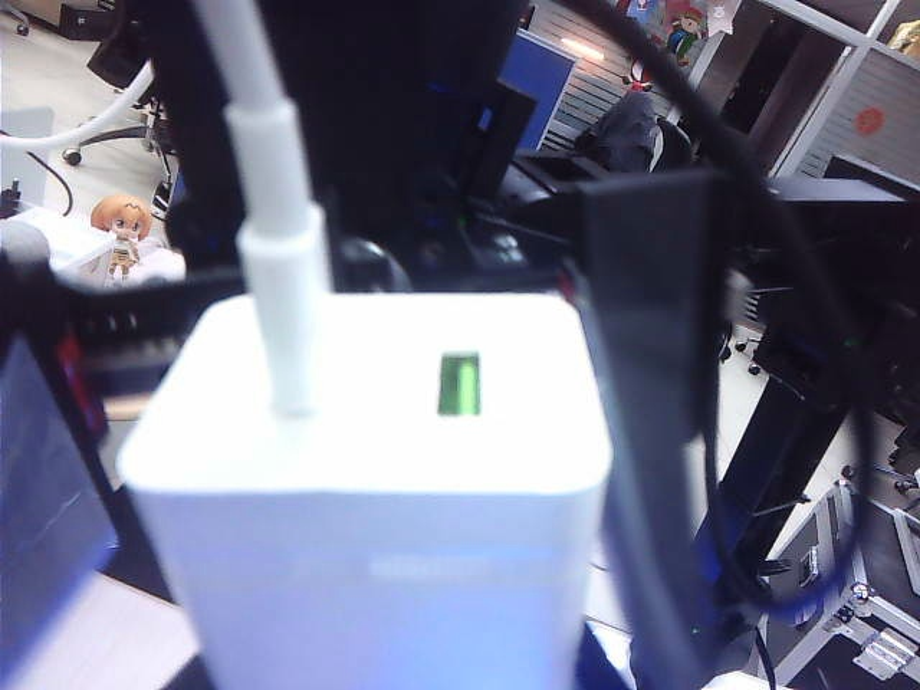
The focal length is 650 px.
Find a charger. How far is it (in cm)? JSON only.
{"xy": [367, 488], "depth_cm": 5.3}
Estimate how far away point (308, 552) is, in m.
0.058
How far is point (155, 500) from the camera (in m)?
0.053
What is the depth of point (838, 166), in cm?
29.3
